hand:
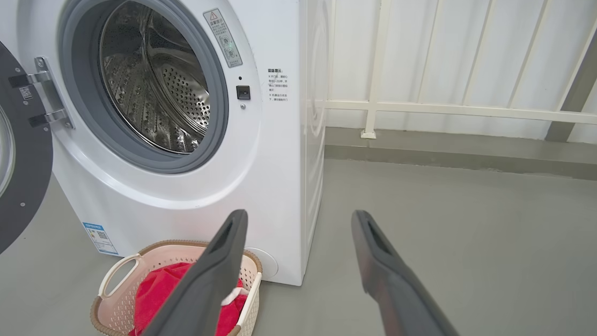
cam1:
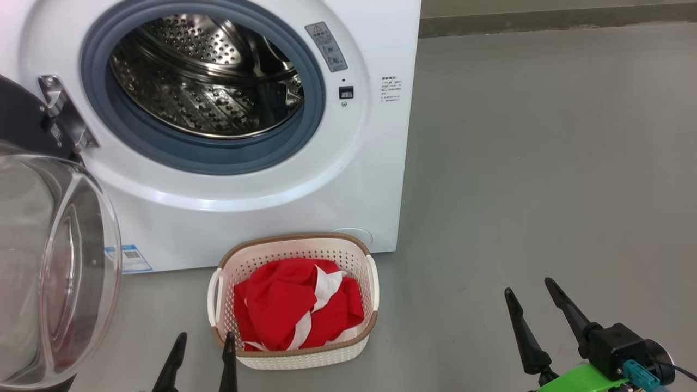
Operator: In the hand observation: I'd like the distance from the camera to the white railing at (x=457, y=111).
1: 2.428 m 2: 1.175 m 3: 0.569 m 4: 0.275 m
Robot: 2
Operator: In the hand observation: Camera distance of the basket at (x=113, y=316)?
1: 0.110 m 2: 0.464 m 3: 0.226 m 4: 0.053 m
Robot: 2
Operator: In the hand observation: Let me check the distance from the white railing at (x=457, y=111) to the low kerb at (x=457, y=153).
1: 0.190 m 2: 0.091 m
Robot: 1
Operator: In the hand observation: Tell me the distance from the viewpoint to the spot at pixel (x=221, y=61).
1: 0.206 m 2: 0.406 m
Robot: 2
